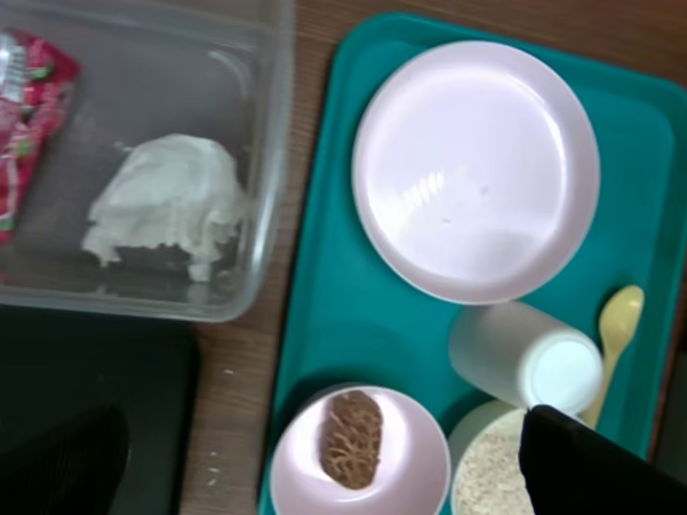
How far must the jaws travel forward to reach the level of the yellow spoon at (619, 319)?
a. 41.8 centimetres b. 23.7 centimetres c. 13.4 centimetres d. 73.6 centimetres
b.
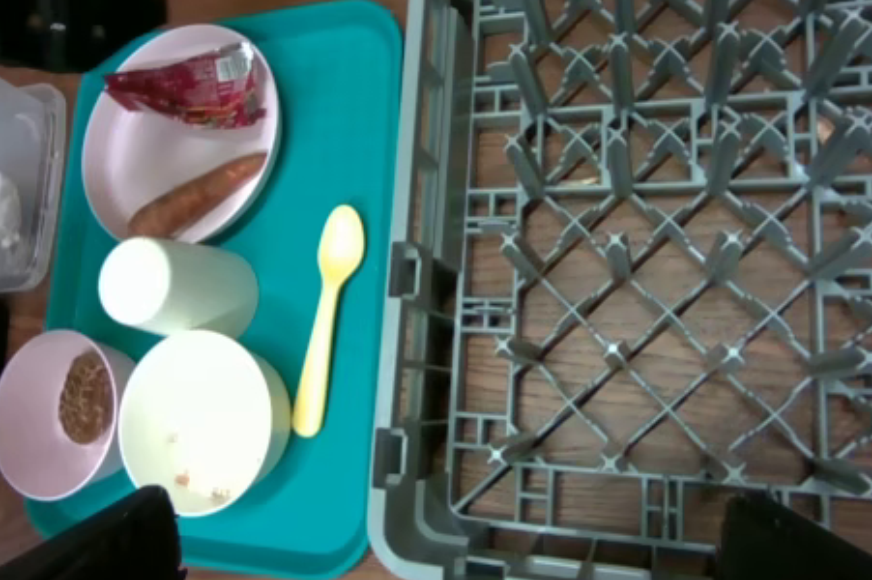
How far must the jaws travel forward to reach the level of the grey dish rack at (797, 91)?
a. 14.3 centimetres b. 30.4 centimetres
b.
